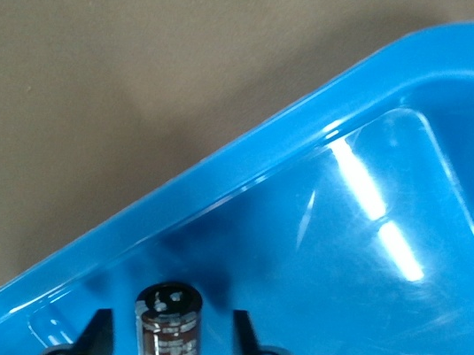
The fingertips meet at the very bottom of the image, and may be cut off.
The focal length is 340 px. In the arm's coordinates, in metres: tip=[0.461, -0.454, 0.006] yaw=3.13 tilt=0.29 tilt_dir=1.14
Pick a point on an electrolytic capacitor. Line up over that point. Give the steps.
Electrolytic capacitor: at (169, 341)
Going straight down, the gripper lands at: (171, 338)
Offset right in the picture ~ 0.003 m
Offset up in the picture ~ 0.014 m
Picture right, in the arm's axes = (cos(yaw), sin(yaw)) = (cos(3.13), sin(3.13)) = (-1.000, 0.012)
Picture up, in the arm's axes = (-sin(yaw), cos(yaw)) = (-0.012, -1.000)
Move = offset right * picture right + offset up * picture up = 0.003 * (-1.000, 0.012) + 0.014 * (-0.012, -1.000) = (-0.003, -0.014) m
New position = tip + move = (0.461, -0.454) + (-0.003, -0.014) = (0.458, -0.468) m
Distance to move = sqrt((-0.003)**2 + (-0.014)**2) = 0.014 m
Lined up before the move (within 0.02 m)? 0.014 < 0.02, so yes
